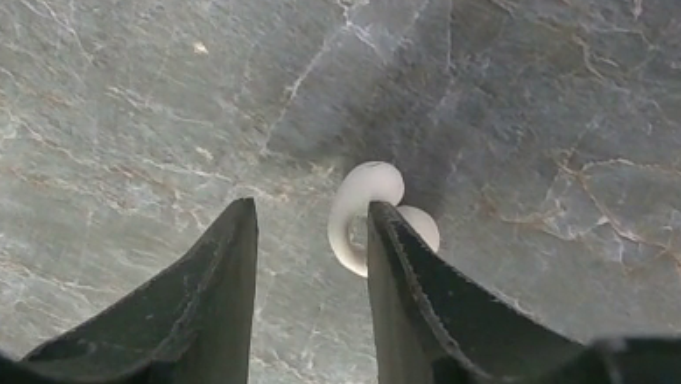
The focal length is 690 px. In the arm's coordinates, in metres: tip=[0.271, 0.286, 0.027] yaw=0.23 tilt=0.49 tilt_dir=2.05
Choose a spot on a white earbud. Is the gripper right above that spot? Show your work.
White earbud: at (377, 181)
Spot straight below the gripper: (320, 183)
Gap right in the image ≈ 0.014 m
Gap up in the image ≈ 0.003 m
Image right, in the arm's axes = (cos(yaw), sin(yaw)) = (cos(0.23), sin(0.23)) = (0.974, 0.228)
Image up, in the arm's axes = (-sin(yaw), cos(yaw)) = (-0.228, 0.974)
Move = gap right × image right + gap up × image up = 0.014 × (0.974, 0.228) + 0.003 × (-0.228, 0.974) = (0.013, 0.006) m
Target = tip + move = (0.271, 0.286) + (0.013, 0.006) = (0.284, 0.292) m
Length of the move = √(0.013² + 0.006²) = 0.014 m
Lined up (within 0.02 m)? 0.014 < 0.02, so yes
